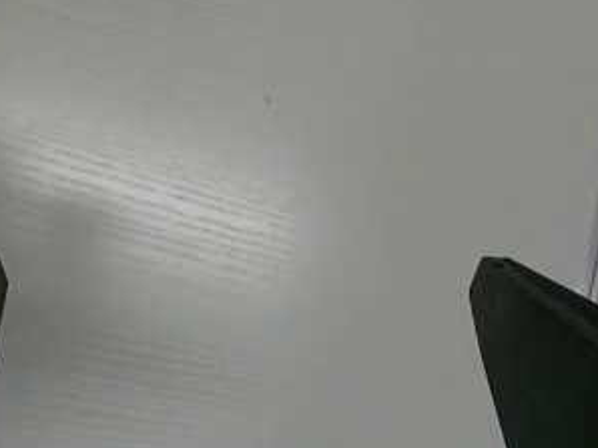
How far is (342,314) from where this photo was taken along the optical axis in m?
0.40

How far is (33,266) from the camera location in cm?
33.7

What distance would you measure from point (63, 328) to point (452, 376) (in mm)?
201

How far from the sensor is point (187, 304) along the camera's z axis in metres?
0.36

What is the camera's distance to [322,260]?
1.279ft

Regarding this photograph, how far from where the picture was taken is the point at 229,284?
1.221 feet

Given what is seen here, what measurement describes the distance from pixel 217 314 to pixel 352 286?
70mm

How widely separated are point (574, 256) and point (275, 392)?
0.611 feet

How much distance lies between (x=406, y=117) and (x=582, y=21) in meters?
0.13

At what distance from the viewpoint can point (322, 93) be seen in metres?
0.39

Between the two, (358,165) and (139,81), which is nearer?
(139,81)

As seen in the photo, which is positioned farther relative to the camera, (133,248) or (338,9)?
(338,9)

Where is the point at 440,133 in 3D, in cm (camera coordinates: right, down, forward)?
(7.3, -4.7, 41.2)

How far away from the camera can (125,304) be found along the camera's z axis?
1.161 feet

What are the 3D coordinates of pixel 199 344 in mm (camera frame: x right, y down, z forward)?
(-46, 55, 368)

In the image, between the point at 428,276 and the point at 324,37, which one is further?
the point at 428,276

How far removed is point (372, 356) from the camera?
0.40 meters

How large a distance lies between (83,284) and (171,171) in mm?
64

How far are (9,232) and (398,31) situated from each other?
0.21m

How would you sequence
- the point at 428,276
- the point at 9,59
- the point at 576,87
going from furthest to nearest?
the point at 576,87, the point at 428,276, the point at 9,59

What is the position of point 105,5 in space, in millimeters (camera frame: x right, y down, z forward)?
(-87, -98, 342)

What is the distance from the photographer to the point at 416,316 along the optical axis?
412mm

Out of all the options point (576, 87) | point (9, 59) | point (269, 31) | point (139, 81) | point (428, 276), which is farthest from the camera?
point (576, 87)
